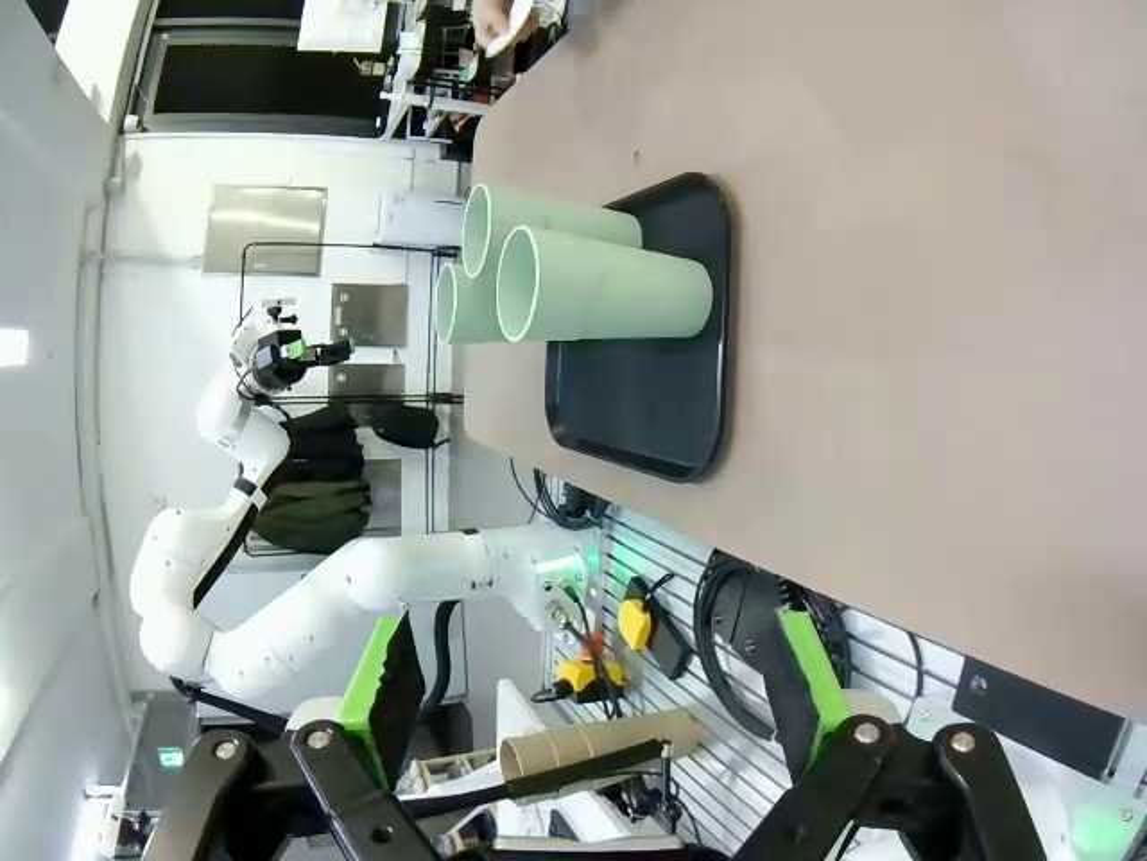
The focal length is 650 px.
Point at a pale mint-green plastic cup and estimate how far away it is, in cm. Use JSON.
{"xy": [567, 287], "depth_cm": 44.6}
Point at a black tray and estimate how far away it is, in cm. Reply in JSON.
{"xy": [638, 404], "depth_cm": 62.3}
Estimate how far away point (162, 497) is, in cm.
377.5
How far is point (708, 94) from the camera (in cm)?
49.8
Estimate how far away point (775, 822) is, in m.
0.08
